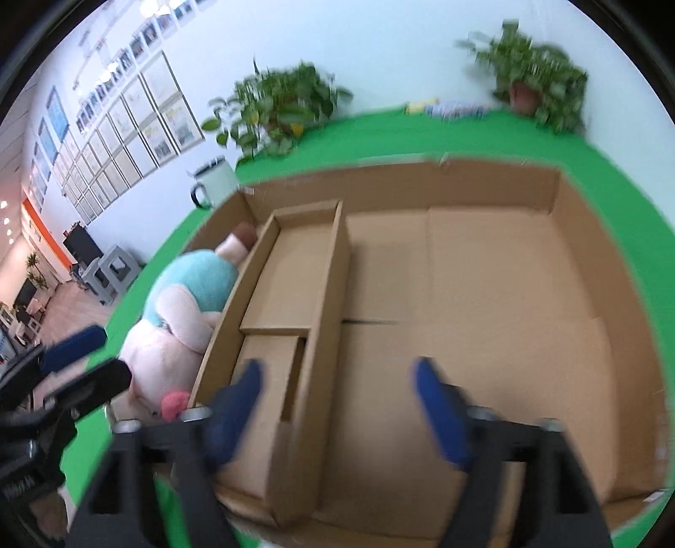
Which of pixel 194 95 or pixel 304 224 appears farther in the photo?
pixel 194 95

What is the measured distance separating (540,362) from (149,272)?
2.112 feet

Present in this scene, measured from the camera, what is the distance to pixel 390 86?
762 millimetres

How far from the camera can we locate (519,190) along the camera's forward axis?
0.772ft

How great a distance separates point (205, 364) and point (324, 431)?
86 millimetres

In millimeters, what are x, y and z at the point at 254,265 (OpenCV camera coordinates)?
(-66, -21, 196)

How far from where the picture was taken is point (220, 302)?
17.2 centimetres

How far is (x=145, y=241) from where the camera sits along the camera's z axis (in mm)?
1859

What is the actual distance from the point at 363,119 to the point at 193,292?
2.964ft

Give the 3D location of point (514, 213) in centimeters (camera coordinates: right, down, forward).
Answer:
(21.3, -9.6, 25.2)

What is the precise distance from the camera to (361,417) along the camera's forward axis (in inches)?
6.53

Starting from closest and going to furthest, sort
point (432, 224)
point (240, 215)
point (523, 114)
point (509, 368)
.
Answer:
1. point (509, 368)
2. point (432, 224)
3. point (240, 215)
4. point (523, 114)

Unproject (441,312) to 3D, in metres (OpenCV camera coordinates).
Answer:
(0.085, 0.017, 0.203)

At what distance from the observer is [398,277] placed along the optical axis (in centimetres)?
24.2

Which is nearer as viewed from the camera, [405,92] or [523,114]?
[523,114]

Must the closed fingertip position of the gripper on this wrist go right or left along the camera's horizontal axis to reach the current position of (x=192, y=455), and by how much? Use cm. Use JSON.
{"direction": "left", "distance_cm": 4.1}

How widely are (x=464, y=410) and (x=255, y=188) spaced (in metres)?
0.348

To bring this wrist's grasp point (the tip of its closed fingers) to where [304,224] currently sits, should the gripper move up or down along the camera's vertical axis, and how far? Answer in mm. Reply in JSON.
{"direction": "up", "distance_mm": 100}

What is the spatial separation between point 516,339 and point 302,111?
32.29 inches

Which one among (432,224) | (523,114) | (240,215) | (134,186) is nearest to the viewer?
(432,224)

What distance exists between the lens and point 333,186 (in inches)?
11.82

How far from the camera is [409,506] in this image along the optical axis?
0.115m

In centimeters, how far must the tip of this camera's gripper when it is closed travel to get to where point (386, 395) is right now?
6.5

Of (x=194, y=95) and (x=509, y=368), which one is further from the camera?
(x=194, y=95)

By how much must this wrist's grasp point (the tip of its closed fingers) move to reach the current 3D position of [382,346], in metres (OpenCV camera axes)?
(0.033, 0.006, 0.070)

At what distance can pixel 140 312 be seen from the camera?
1.166 feet

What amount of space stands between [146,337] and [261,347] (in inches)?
3.32
